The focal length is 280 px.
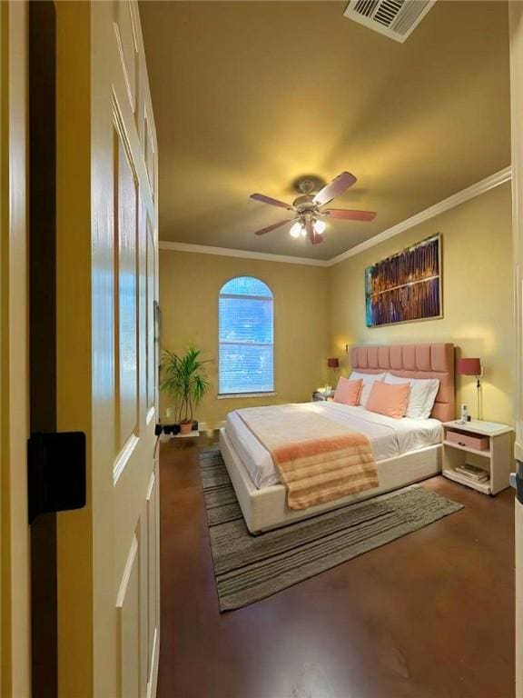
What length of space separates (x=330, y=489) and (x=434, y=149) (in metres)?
2.89

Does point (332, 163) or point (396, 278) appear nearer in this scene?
point (332, 163)

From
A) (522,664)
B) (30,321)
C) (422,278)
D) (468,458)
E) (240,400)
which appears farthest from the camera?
(240,400)

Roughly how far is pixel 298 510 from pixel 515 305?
1.89 meters

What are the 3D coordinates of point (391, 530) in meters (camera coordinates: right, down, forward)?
(0.93, 1.29, 2.02)

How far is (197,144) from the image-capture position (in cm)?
232

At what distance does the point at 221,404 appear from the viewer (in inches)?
186

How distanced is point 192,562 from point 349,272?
15.0 ft

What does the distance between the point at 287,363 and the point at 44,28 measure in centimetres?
490

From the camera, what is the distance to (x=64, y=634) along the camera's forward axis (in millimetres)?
344

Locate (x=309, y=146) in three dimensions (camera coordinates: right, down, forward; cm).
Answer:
(39, -165, 231)

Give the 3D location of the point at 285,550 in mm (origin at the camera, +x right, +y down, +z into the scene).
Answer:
(156, 1300, 1830)

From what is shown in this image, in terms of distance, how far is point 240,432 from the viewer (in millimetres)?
2742

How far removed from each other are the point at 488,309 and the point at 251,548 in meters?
3.05

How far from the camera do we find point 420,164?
2545 millimetres

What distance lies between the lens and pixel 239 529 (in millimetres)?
2053

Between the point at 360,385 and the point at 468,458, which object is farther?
the point at 360,385

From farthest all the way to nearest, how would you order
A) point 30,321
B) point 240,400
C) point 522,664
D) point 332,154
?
point 240,400, point 332,154, point 522,664, point 30,321

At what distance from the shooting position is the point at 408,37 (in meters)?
1.52

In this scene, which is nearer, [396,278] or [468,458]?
[468,458]

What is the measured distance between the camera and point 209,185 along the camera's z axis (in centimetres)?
289

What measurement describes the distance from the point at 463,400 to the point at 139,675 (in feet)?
11.2

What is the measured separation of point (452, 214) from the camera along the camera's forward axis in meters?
3.17
